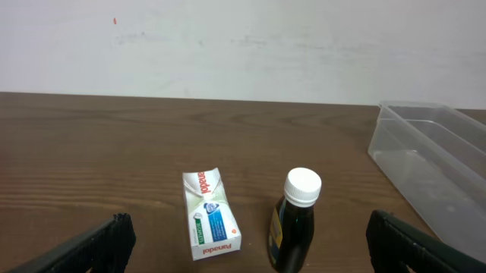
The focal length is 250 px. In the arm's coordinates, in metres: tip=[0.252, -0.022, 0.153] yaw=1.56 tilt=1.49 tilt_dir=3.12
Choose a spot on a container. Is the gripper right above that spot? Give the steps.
Container: at (427, 149)
Where the gripper would land: below the image
Error right in the image ≈ 0.243 m
Error up in the image ≈ 0.198 m
Image right, in the arm's axes = (cos(yaw), sin(yaw)) = (cos(1.56), sin(1.56)) = (0.011, 1.000)
Image up, in the arm's axes = (-sin(yaw), cos(yaw)) = (-1.000, 0.011)
Move = error right × image right + error up × image up = 0.243 × (0.011, 1.000) + 0.198 × (-1.000, 0.011) = (-0.195, 0.245) m
New position = tip + move = (0.252, -0.022) + (-0.195, 0.245) = (0.057, 0.223) m
Distance to move = √((-0.195)² + 0.245²) = 0.313 m
Lined up (within 0.02 m)? 0.313 ≥ 0.02, so no
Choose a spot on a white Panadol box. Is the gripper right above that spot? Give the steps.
White Panadol box: at (215, 235)
Where the gripper would land: below the image
Error right in the image ≈ -0.016 m
Error up in the image ≈ 0.098 m
Image right, in the arm's axes = (cos(yaw), sin(yaw)) = (cos(1.56), sin(1.56)) = (0.011, 1.000)
Image up, in the arm's axes = (-sin(yaw), cos(yaw)) = (-1.000, 0.011)
Move = error right × image right + error up × image up = -0.016 × (0.011, 1.000) + 0.098 × (-1.000, 0.011) = (-0.098, -0.015) m
New position = tip + move = (0.252, -0.022) + (-0.098, -0.015) = (0.154, -0.037) m
Distance to move = √((-0.098)² + (-0.015)²) = 0.099 m
Lined up (within 0.02 m)? 0.099 ≥ 0.02, so no
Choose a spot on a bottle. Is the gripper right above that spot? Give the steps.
Bottle: at (291, 233)
Where the gripper would land: below the image
Error right in the image ≈ 0.053 m
Error up in the image ≈ 0.081 m
Image right, in the arm's axes = (cos(yaw), sin(yaw)) = (cos(1.56), sin(1.56)) = (0.011, 1.000)
Image up, in the arm's axes = (-sin(yaw), cos(yaw)) = (-1.000, 0.011)
Move = error right × image right + error up × image up = 0.053 × (0.011, 1.000) + 0.081 × (-1.000, 0.011) = (-0.080, 0.054) m
New position = tip + move = (0.252, -0.022) + (-0.080, 0.054) = (0.172, 0.032) m
Distance to move = √((-0.080)² + 0.054²) = 0.097 m
Lined up (within 0.02 m)? 0.097 ≥ 0.02, so no
